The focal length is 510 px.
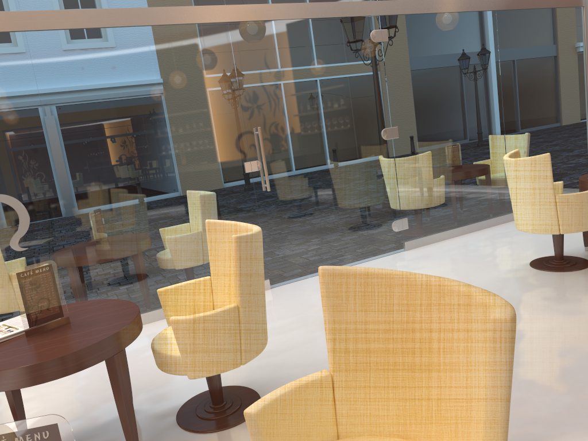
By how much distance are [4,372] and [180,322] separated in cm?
74

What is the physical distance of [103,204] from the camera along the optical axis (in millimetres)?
4227

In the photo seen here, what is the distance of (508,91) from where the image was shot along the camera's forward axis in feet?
20.0

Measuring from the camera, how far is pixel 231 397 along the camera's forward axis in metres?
2.94

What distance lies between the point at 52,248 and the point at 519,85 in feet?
17.8

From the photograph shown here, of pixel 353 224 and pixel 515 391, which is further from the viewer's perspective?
pixel 353 224

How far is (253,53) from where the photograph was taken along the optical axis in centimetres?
467

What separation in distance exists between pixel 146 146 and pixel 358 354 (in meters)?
3.24

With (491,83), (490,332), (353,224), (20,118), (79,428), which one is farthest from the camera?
(491,83)

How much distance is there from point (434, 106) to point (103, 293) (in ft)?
12.8

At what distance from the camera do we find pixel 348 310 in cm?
164

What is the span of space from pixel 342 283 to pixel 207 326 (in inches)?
40.1

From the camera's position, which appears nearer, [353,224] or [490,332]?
[490,332]

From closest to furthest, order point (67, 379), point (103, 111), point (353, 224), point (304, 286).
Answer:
1. point (67, 379)
2. point (103, 111)
3. point (304, 286)
4. point (353, 224)

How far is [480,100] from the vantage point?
19.4ft

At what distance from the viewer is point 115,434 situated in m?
2.75

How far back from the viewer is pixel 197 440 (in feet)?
8.48

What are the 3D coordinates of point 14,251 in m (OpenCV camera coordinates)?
(-2.18, 0.24, 3.98)

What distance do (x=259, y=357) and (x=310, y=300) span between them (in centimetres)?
111

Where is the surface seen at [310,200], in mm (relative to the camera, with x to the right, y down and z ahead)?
(163, -203, 5063)

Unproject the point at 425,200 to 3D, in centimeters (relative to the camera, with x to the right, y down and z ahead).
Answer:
(147, -22, 569)

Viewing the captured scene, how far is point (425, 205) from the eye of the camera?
570cm
